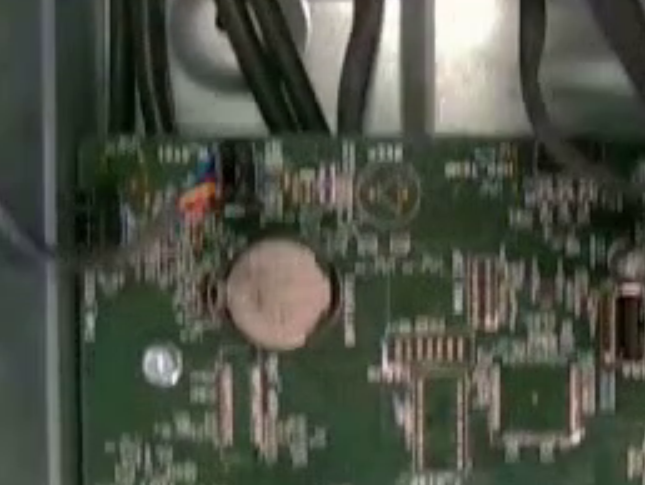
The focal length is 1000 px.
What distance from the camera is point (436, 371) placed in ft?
0.625

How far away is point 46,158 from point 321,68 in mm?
57

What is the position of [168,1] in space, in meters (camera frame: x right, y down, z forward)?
(-0.031, -0.050, 0.216)

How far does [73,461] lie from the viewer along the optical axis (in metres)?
0.201

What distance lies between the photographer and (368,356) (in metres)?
0.193

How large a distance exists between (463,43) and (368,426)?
0.080m

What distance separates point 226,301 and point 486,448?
57 mm

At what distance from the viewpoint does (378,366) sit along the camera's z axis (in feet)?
0.631

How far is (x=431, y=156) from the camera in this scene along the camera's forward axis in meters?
0.191

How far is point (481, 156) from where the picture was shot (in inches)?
7.43

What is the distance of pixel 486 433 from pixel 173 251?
70mm

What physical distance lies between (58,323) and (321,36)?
7.7 cm

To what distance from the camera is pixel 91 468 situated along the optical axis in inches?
7.96

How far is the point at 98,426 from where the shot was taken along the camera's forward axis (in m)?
0.202

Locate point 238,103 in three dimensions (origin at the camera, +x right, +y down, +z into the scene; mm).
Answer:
(-17, -29, 213)

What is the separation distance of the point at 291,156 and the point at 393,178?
2.0cm

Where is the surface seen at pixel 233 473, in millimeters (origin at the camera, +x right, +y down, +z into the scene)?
(-17, 45, 197)

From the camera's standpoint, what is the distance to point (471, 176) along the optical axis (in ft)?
0.621
